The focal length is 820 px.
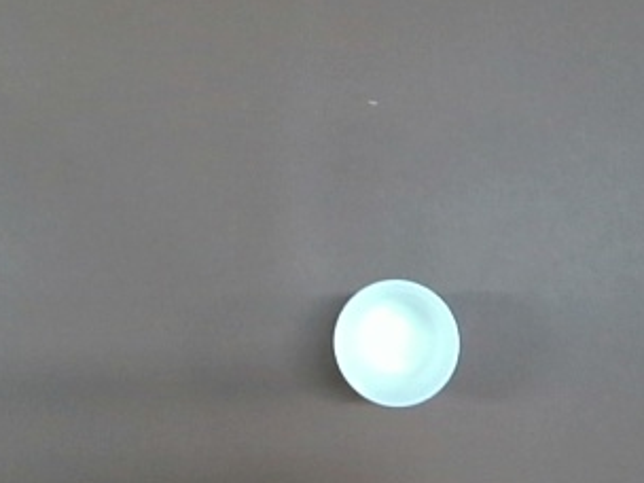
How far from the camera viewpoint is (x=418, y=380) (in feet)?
1.68

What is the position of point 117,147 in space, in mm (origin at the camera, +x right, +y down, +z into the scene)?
(-146, -66, 603)

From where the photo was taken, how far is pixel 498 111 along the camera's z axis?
1.896 feet

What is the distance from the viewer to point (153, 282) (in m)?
0.59

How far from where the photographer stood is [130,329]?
593 mm

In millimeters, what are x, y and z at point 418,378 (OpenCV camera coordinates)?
(61, 87, 513)

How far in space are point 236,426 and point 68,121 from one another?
0.25m

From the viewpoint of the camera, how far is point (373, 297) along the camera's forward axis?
512 mm

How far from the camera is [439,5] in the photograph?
587 millimetres

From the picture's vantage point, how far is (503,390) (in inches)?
22.20

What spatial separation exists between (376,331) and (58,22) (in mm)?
322

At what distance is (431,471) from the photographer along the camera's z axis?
56.4 cm

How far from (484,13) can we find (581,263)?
0.610 ft

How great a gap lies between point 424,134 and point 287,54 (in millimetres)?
112

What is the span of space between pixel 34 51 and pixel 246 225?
19.8 cm

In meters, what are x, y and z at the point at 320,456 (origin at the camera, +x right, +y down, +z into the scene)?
(-0.001, 0.154, 0.573)

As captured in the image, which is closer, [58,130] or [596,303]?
[596,303]

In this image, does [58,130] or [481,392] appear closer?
[481,392]

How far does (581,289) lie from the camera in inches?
22.17

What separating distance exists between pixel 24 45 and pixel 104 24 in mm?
61
